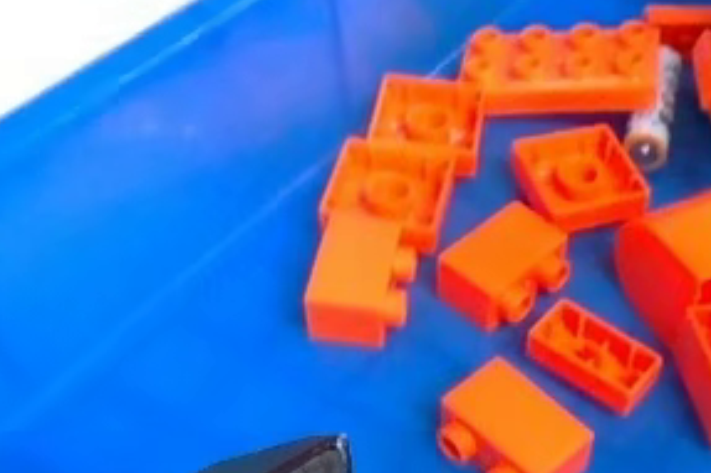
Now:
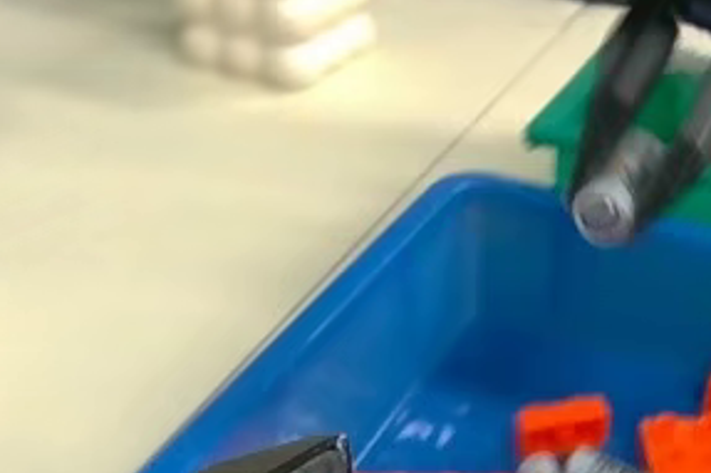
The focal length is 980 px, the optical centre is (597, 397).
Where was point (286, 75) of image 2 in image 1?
out of view
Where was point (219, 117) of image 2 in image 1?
out of view
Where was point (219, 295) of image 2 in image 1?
out of view
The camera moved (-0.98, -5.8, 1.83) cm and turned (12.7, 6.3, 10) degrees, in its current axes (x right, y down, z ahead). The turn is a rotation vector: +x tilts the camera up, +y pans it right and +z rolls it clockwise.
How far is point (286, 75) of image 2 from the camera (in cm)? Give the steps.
Same point in image 1: out of view, so can't triangulate
Depth ≈ 55.2 cm
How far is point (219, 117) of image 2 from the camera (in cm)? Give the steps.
Same point in image 1: out of view, so can't triangulate
Depth ≈ 52.4 cm
